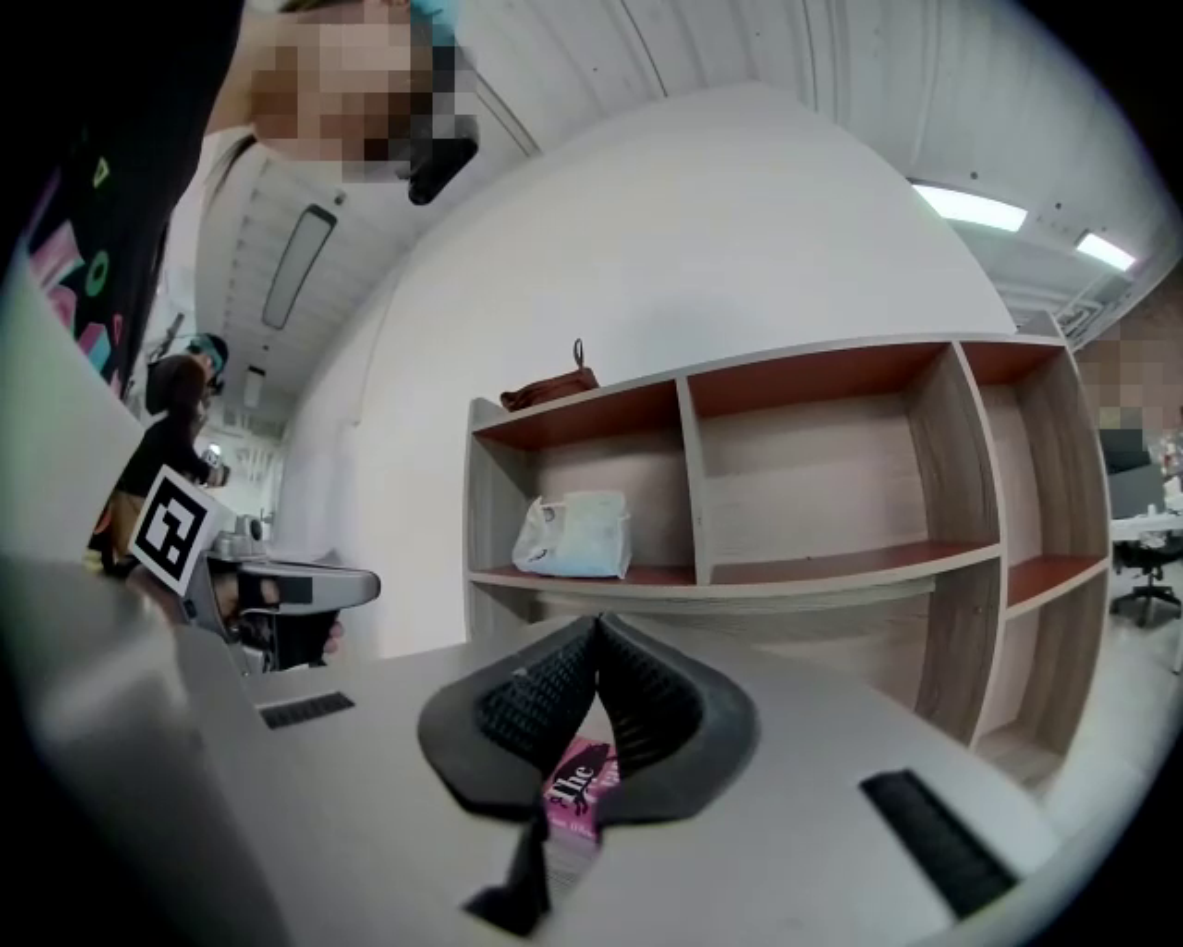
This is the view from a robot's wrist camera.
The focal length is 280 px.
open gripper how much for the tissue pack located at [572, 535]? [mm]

95 mm or so.

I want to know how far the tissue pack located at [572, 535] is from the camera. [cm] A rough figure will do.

31 cm or so.

